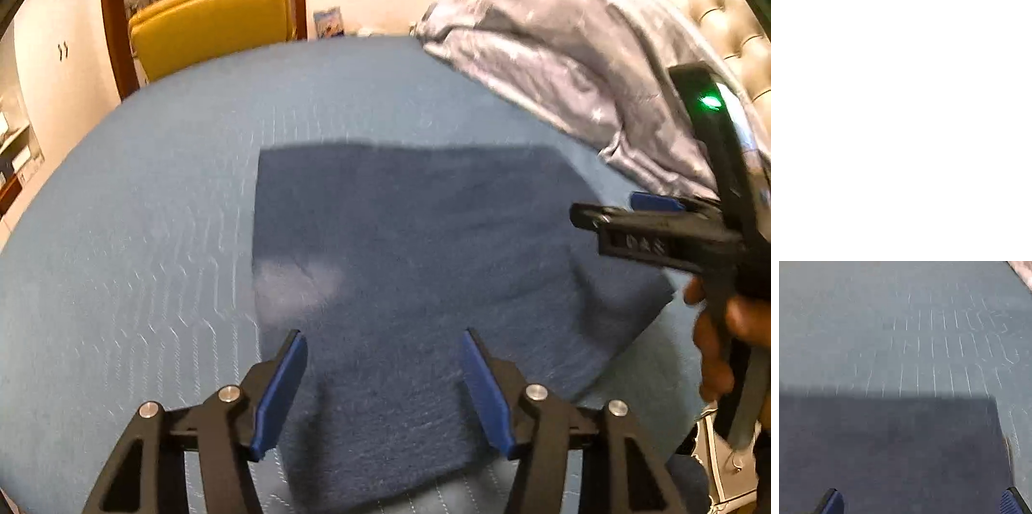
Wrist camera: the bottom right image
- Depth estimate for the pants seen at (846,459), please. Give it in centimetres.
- I'd say 17.0 cm.
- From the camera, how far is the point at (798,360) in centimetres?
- Maybe 30.7 cm.
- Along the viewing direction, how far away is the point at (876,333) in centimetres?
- Depth: 34.0 cm.
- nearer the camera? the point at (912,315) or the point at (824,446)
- The nearer one is the point at (824,446).
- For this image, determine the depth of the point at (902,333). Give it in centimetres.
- 33.8 cm from the camera.
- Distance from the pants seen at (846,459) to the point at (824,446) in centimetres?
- That's roughly 2.2 cm.
